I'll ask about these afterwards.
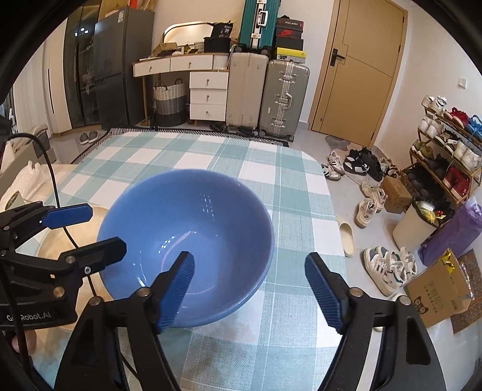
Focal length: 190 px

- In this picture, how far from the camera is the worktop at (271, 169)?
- approximately 18.3 inches
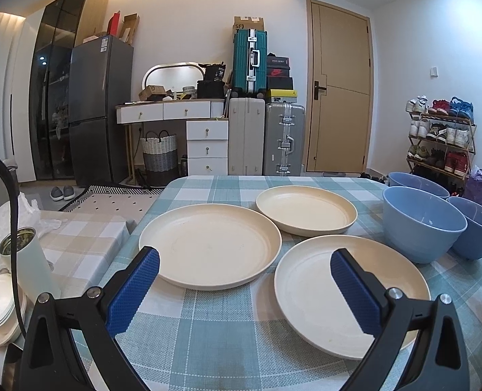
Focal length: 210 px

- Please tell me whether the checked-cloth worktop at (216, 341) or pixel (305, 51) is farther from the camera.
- pixel (305, 51)
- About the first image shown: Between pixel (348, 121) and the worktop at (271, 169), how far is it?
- approximately 91.5 inches
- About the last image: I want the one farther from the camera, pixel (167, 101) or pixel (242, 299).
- pixel (167, 101)
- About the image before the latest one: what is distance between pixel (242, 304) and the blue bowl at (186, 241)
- approximately 5.8 inches
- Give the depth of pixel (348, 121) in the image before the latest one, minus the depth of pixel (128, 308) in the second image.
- 78.5 inches
